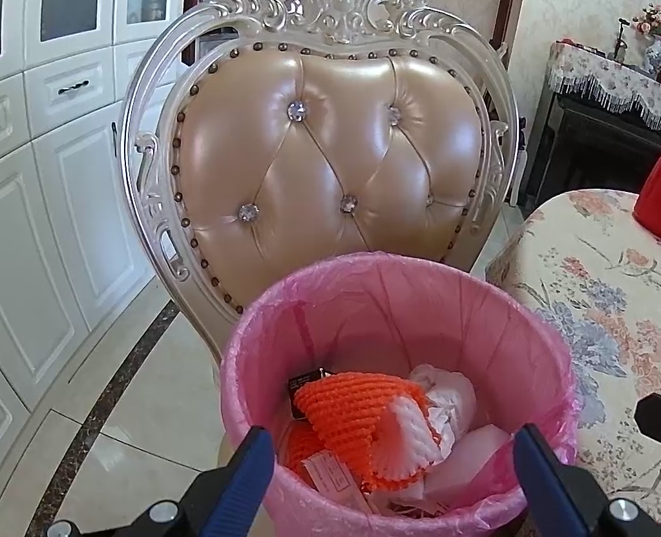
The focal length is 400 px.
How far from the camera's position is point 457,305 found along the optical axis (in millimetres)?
338

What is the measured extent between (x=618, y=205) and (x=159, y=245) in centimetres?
84.6

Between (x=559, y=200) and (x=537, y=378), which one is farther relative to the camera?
(x=559, y=200)

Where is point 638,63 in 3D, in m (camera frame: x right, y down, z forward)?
(1.955, -1.531, 1.840)

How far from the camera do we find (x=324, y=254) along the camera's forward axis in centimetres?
50.6

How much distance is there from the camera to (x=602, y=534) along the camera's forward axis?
0.06 m

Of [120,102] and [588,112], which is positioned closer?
[120,102]

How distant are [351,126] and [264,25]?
0.569 ft

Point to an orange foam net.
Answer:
(358, 416)

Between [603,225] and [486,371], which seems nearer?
[486,371]

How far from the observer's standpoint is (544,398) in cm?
24.3

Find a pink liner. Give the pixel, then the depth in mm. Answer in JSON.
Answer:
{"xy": [397, 526], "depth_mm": 157}

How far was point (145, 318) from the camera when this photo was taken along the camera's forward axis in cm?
143.7

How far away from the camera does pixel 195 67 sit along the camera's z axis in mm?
395

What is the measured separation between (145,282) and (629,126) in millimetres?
2779

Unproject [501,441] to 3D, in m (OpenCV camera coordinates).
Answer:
(0.135, 0.137, 0.277)

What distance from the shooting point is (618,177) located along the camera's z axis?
1.99m

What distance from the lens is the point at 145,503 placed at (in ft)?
2.76

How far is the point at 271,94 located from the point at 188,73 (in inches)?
3.96
